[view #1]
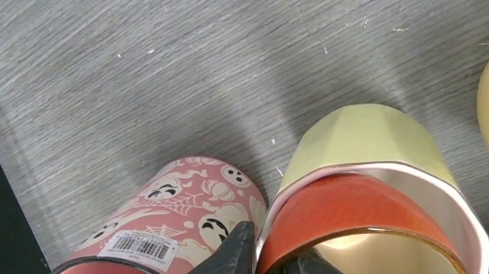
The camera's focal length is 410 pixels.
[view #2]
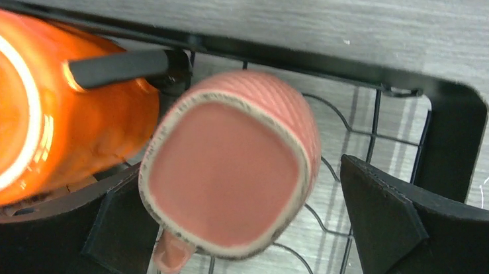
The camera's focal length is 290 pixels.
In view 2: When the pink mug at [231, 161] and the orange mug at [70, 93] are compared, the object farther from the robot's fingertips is the orange mug.
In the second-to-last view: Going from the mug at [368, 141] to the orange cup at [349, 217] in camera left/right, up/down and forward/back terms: 1.4 cm left, 2.4 cm down and 4.2 cm back.
